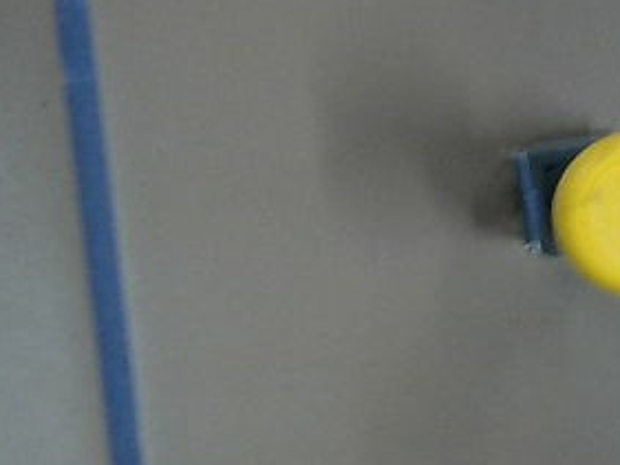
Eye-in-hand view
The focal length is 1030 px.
Operator: In this photo, does the spot at (561,329) lie less than 10 centimetres from the point the shot was taken from? True or false?
Robot: False
Operator: Who is nearer to the camera, the spot at (590,236) or the spot at (501,192)?
Robot: spot at (590,236)
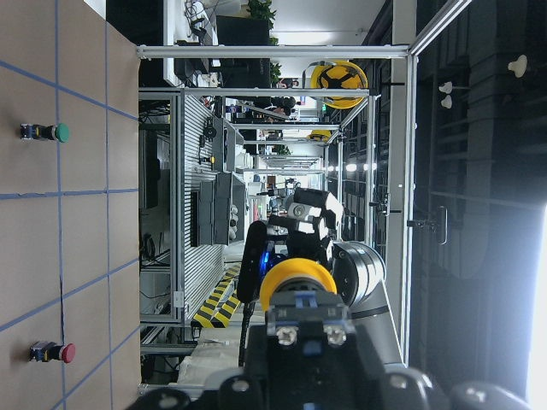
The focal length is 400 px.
Operator: In this photo, does the spot at (363,47) lie less than 100 centimetres from the point the shot was taken from? True or false?
Robot: False
Operator: Who is nearer to the camera, the spot at (108,309) or the spot at (179,254)?
Robot: spot at (108,309)
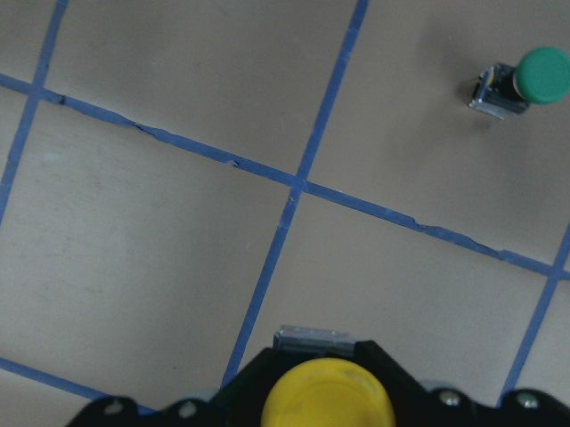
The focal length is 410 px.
Operator: In this photo, does the spot at (520,224) lie less than 60 centimetres from the point the shot was taken from? True or false?
Robot: True
Operator: Who is nearer to the camera, the spot at (391,239) or the spot at (368,359)?
Robot: spot at (368,359)
